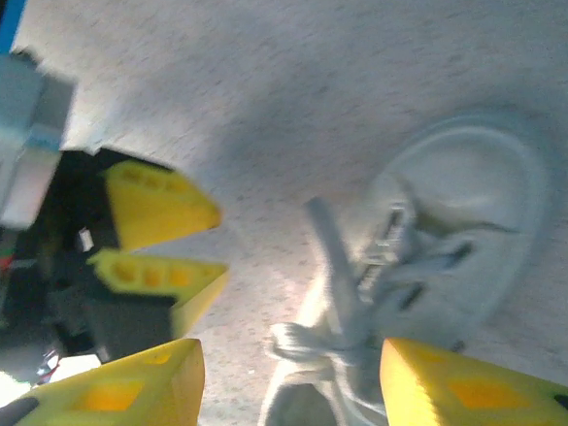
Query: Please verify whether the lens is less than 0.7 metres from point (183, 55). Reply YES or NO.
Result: YES
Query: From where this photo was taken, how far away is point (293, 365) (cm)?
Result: 19.2 centimetres
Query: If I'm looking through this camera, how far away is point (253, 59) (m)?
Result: 0.295 metres
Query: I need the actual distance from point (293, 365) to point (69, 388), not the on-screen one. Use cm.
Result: 13.9 centimetres
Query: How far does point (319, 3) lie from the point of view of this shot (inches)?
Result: 10.5 inches
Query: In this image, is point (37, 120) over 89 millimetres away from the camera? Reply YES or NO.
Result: YES
